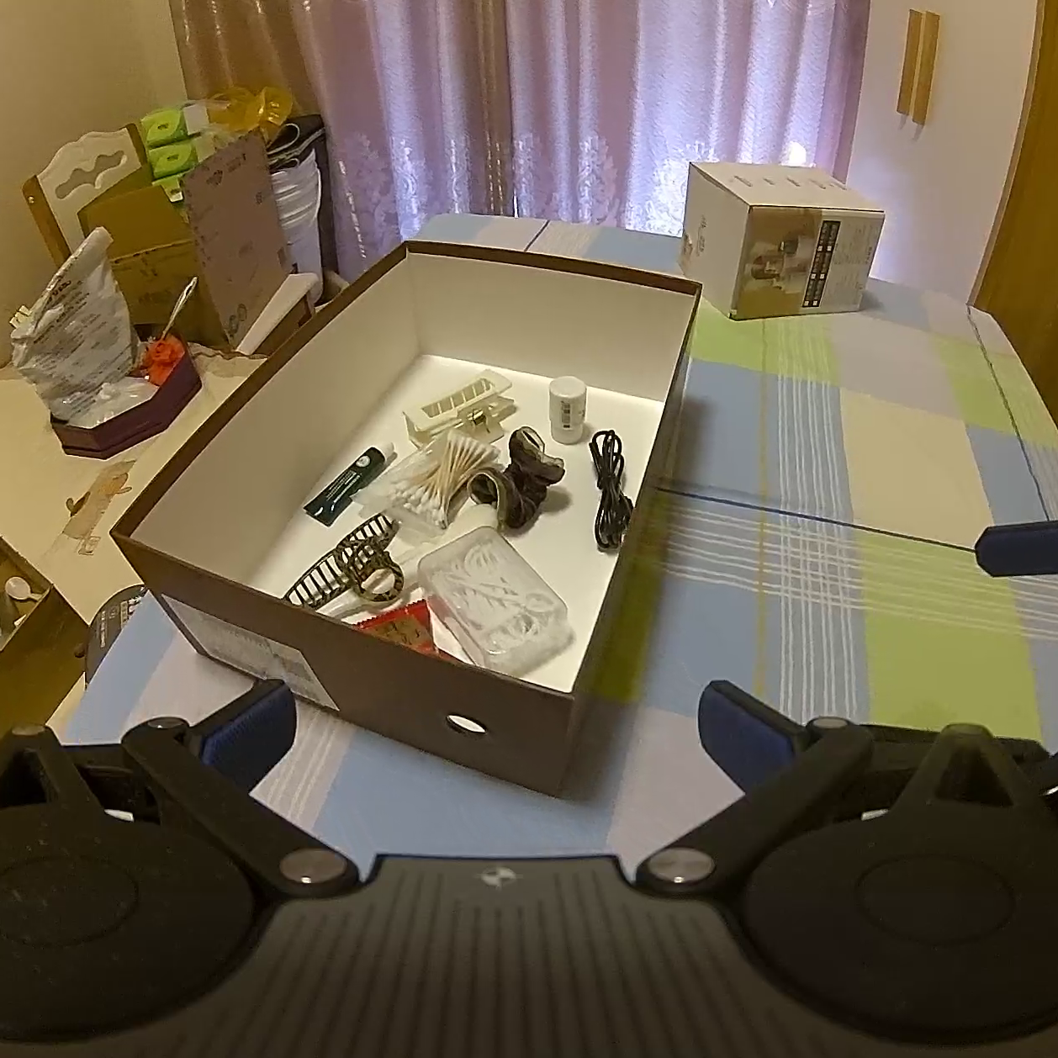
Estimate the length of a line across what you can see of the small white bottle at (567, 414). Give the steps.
True size ≈ 5.1 cm
Edges: (567, 376), (567, 443)
Size in the image = 443 − 376 = 67 px
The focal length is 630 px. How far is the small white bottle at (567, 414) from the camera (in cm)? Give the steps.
Distance from the camera = focal length × true size ÷ size in the image = 630 × 5.1 ÷ 67 = 48.0 cm
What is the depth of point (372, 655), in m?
0.251
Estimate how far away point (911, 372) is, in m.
0.537
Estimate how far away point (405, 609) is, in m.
0.373
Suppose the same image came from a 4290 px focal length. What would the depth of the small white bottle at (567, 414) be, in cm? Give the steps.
Distance from the camera = focal length × true size ÷ size in the image = 4290 × 5.1 ÷ 67 = 326.6 cm
